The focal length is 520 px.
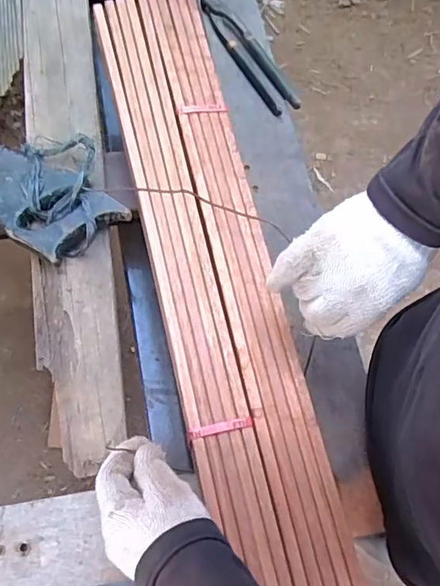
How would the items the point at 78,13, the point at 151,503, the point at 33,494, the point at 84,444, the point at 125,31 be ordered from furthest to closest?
the point at 33,494 > the point at 78,13 > the point at 125,31 > the point at 84,444 > the point at 151,503

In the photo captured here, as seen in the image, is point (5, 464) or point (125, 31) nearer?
point (125, 31)

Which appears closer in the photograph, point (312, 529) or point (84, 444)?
point (312, 529)

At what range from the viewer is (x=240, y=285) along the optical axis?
1.755 ft

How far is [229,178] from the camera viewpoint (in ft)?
1.934

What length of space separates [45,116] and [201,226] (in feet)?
0.880

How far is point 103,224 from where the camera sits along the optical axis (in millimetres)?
587

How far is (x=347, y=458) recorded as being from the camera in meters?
0.540

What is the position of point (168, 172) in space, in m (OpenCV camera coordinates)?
(-0.058, -0.133, 0.585)

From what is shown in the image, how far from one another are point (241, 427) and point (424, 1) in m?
2.066

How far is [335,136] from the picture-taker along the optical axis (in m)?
1.685

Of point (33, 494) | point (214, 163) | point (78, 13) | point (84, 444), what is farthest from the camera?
point (33, 494)

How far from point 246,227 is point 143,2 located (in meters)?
0.348

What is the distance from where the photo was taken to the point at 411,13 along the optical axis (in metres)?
1.978

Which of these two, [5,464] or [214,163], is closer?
[214,163]

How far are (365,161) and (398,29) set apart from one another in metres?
0.627

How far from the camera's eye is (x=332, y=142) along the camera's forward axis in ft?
5.498

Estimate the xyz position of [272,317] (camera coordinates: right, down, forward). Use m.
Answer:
(0.053, 0.026, 0.528)

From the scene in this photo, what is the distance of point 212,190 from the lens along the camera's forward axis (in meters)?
0.583

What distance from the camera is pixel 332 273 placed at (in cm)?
42.4

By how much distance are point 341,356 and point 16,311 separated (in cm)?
105.7

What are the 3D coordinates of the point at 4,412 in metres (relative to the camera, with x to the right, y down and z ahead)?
(-0.555, 0.307, 1.278)

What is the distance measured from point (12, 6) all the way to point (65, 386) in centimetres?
55.3
